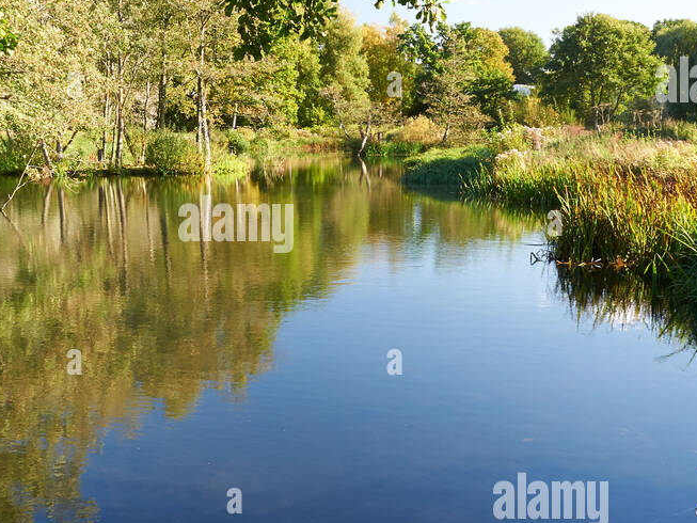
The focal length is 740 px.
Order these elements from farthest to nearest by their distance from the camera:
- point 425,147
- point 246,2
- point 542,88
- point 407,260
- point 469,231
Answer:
point 542,88 → point 425,147 → point 469,231 → point 407,260 → point 246,2

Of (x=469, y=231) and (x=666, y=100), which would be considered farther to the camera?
(x=666, y=100)

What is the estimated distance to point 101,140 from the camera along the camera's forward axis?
43.1m

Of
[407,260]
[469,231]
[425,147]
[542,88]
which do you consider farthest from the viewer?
[542,88]

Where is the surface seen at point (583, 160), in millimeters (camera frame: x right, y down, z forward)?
(6763, -2954, 23066)

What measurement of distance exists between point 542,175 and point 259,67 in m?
27.0

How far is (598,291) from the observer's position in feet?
45.9

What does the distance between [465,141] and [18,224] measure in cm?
3371

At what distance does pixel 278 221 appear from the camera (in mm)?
22892

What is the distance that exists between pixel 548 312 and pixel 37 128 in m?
17.8

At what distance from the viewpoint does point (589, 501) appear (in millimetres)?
6128

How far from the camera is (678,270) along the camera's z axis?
548 inches

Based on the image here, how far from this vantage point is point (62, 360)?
9.11 m

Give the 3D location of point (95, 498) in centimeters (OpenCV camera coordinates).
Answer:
(-206, 194, 574)

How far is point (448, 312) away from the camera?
1227 cm

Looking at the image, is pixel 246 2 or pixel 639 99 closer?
pixel 246 2

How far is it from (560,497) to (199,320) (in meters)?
6.56

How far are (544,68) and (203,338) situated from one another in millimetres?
72778

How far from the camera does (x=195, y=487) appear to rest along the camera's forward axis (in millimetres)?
6077

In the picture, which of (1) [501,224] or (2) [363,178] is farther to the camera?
(2) [363,178]

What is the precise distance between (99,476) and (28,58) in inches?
754

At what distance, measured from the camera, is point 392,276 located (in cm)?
1502

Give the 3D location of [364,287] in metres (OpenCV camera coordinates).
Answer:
(0.25, 0.50, 14.06)
